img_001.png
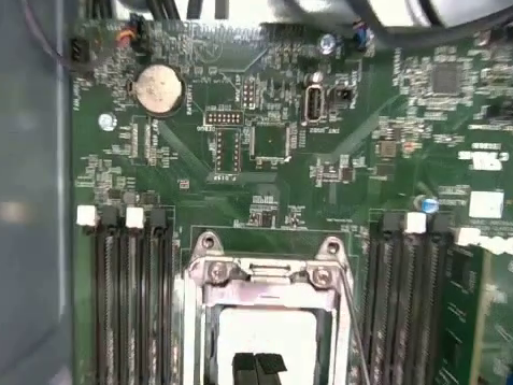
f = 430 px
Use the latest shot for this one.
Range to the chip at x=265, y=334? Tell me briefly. 191 mm or so.
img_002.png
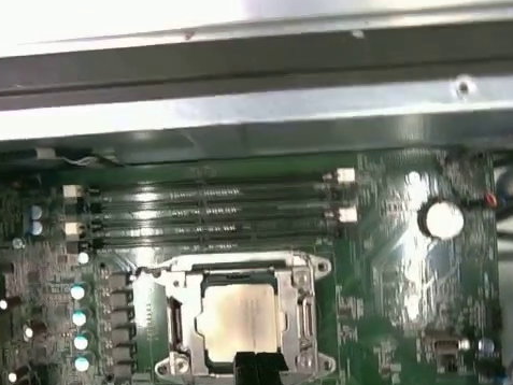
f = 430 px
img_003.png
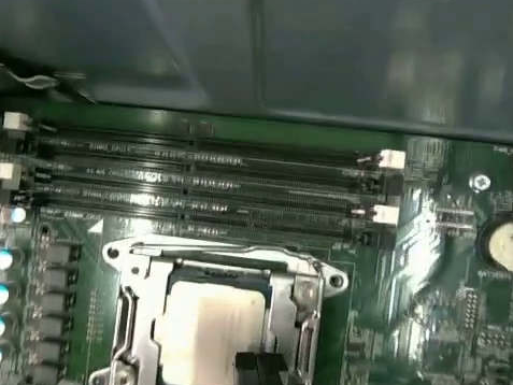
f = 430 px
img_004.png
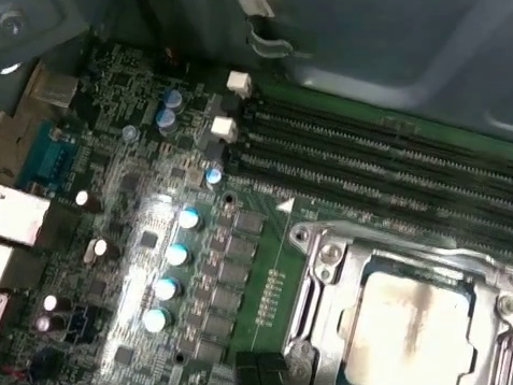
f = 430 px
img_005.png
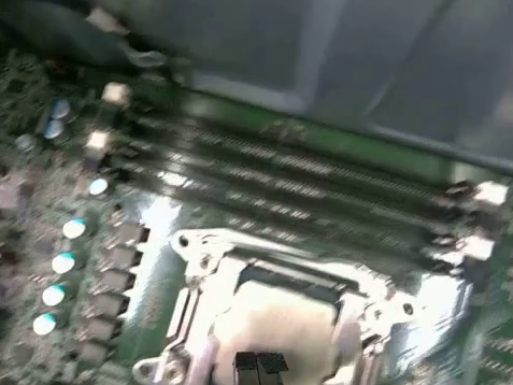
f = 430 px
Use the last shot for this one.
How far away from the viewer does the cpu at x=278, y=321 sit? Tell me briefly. I'd estimate 168 mm.
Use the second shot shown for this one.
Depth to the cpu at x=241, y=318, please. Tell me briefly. The depth is 237 mm.
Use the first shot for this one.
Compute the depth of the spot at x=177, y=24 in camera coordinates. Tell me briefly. 188 mm.
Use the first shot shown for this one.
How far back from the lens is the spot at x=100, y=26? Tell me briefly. Somewhere near 187 mm.
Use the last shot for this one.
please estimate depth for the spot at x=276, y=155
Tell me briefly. It's 181 mm away.
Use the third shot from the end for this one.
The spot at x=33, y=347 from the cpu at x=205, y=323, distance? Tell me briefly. My estimate is 79 mm.
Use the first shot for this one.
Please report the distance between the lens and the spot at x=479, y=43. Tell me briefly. The depth is 191 mm.
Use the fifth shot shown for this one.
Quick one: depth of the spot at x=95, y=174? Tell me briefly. Roughly 177 mm.
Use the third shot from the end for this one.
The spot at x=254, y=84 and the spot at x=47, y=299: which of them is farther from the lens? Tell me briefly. The spot at x=47, y=299, I'd say.
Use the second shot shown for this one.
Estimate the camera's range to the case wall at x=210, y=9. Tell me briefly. Roughly 278 mm.
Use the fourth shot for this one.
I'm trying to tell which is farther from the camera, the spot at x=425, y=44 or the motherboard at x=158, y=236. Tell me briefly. Probably the motherboard at x=158, y=236.
